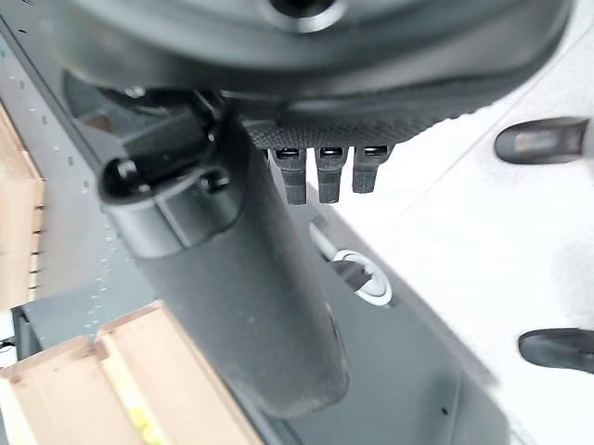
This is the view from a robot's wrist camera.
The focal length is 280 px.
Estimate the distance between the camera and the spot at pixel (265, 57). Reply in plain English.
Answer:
The image puts the spot at pixel (265, 57) at a depth of 4.3 centimetres.
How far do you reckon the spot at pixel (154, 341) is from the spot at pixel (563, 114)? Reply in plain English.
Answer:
From the spot at pixel (154, 341) to the spot at pixel (563, 114) it is 64.1 centimetres.
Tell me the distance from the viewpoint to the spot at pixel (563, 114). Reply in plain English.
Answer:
The spot at pixel (563, 114) is at a depth of 41.5 centimetres.
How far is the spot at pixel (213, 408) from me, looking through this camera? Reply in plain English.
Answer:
From the viewpoint of this photo, the spot at pixel (213, 408) is 27.9 centimetres away.
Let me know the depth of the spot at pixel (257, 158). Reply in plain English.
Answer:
The spot at pixel (257, 158) sits 6.1 centimetres from the camera.
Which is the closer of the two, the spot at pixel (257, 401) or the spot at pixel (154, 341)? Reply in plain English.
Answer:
In the depth comparison of the spot at pixel (257, 401) and the spot at pixel (154, 341), the closer one is the spot at pixel (257, 401).
